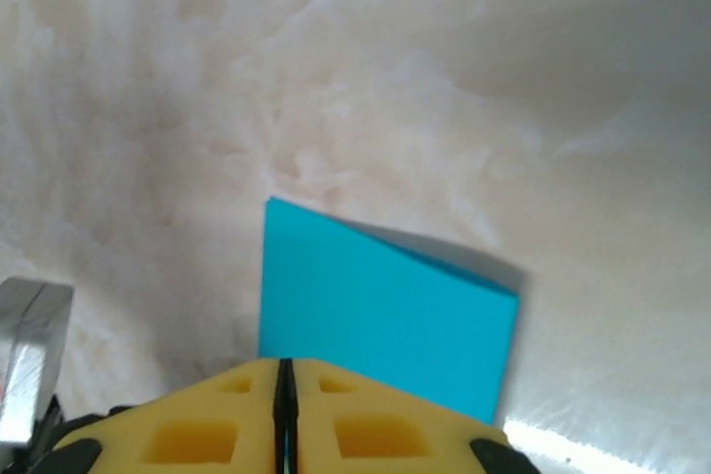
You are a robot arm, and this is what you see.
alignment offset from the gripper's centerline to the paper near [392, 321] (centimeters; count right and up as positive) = [3, -4]
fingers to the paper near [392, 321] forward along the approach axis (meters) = 0.06
